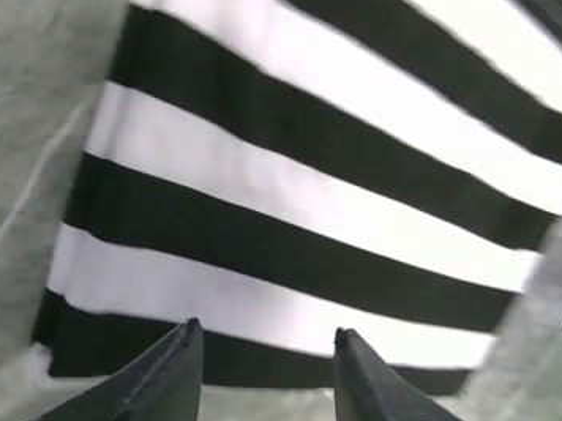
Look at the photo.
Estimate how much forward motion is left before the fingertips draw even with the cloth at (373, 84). around 3.2 inches
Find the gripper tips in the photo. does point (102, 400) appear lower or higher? lower
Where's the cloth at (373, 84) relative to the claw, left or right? right
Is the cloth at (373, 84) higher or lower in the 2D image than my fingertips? higher
